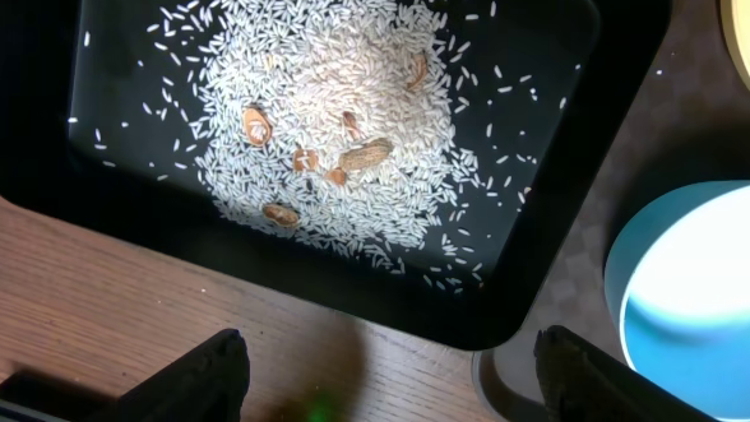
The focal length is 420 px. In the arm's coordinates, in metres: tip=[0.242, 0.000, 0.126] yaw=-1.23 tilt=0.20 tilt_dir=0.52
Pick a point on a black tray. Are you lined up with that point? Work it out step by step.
Black tray: pixel (587, 19)
Going straight down, the gripper lands at: (395, 203)
Offset right in the image ≈ 0.089 m
Offset up in the image ≈ 0.093 m
Image right, in the arm's axes = (cos(yaw), sin(yaw)) = (cos(-1.23), sin(-1.23)) = (0.334, -0.942)
Image up, in the arm's axes = (-sin(yaw), cos(yaw)) = (0.942, 0.334)
Move = offset right · image right + offset up · image up = 0.089 · (0.334, -0.942) + 0.093 · (0.942, 0.334) = (0.117, -0.053) m
Target = tip + move = (0.242, 0.000) + (0.117, -0.053) = (0.359, -0.053) m
Distance to move = √(0.117² + (-0.053)²) = 0.128 m
Lined up (within 0.02 m)? 0.128 ≥ 0.02, so no
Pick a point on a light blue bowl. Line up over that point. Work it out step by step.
Light blue bowl: pixel (698, 273)
Going straight down, the gripper lands at: (395, 203)
Offset right in the image ≈ 0.167 m
Offset up in the image ≈ -0.035 m
Image right, in the arm's axes = (cos(yaw), sin(yaw)) = (cos(-1.23), sin(-1.23)) = (0.334, -0.942)
Image up, in the arm's axes = (-sin(yaw), cos(yaw)) = (0.942, 0.334)
Move = offset right · image right + offset up · image up = 0.167 · (0.334, -0.942) + (-0.035) · (0.942, 0.334) = (0.023, -0.169) m
Target = tip + move = (0.242, 0.000) + (0.023, -0.169) = (0.265, -0.169) m
Distance to move = √(0.023² + (-0.169)²) = 0.171 m
Lined up before the move (within 0.02 m)? 0.171 ≥ 0.02, so no
